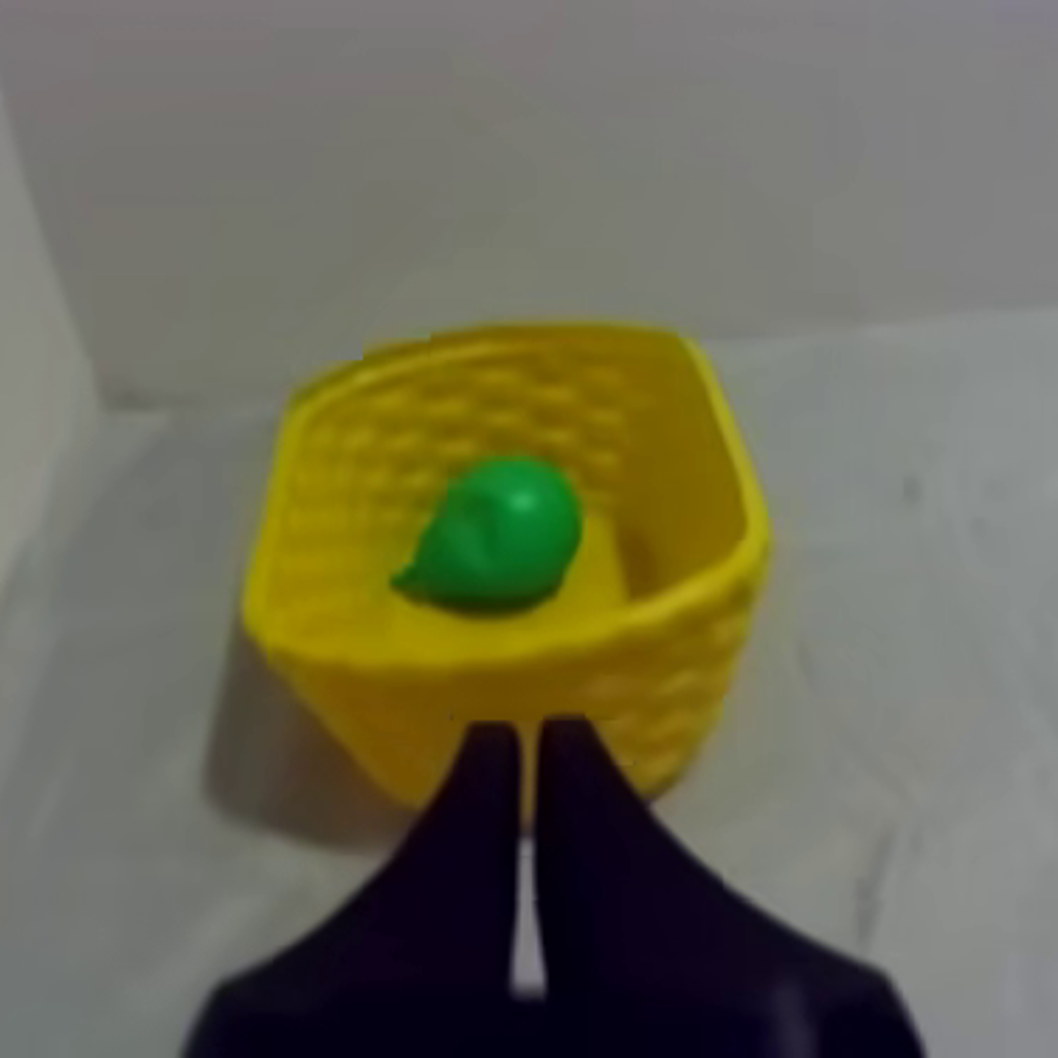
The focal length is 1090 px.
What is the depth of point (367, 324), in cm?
71.9
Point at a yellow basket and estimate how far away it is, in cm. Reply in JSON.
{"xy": [592, 398], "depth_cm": 53.8}
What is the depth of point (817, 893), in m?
0.374
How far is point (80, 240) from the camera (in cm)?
68.1
